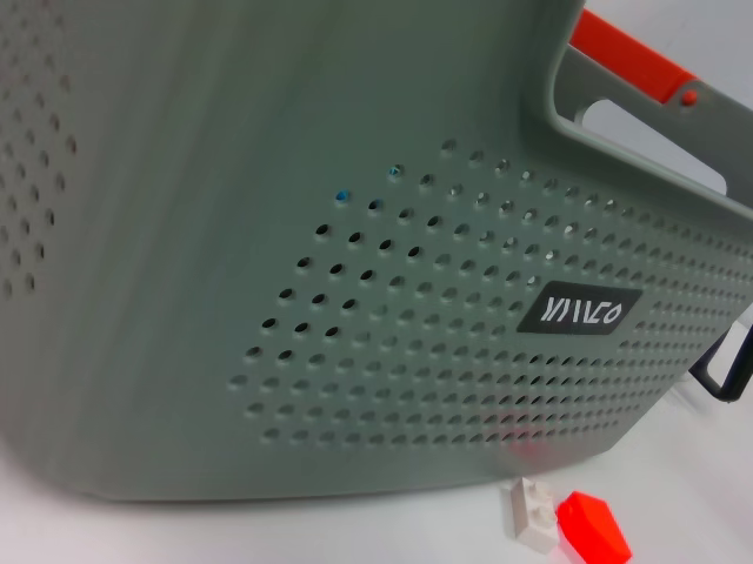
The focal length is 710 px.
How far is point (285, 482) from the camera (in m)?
0.234
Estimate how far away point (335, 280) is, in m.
0.186
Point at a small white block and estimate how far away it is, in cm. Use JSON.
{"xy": [531, 515], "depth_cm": 30.7}
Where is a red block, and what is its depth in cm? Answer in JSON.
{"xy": [593, 532], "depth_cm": 31.5}
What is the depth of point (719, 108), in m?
0.406
